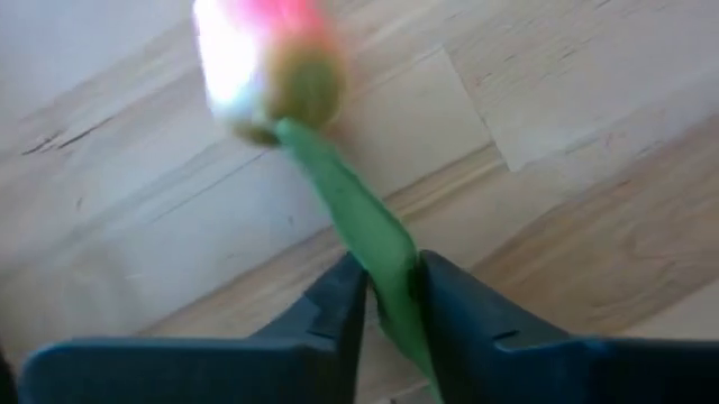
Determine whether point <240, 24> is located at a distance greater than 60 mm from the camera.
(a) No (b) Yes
b

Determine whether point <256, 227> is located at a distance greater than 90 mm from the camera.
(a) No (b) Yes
b

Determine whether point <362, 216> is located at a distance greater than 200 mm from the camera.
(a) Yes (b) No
b

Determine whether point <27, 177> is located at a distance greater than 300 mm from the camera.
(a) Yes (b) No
b

